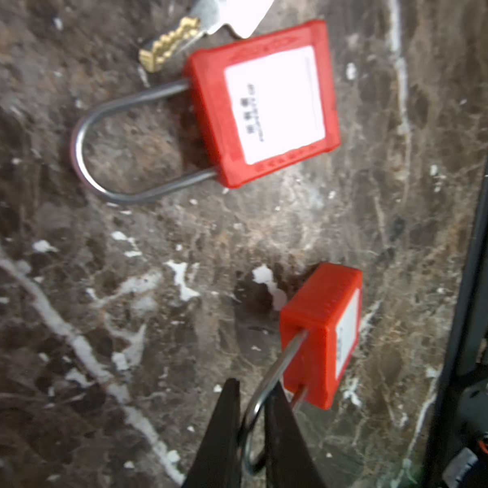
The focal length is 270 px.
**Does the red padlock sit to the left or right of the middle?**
right

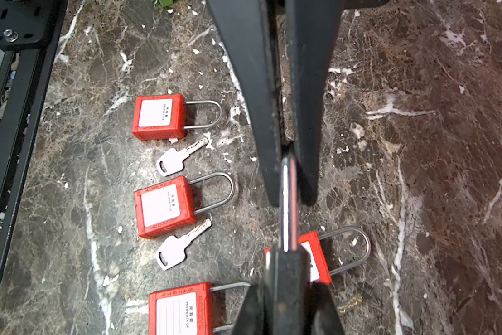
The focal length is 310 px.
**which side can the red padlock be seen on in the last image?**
left

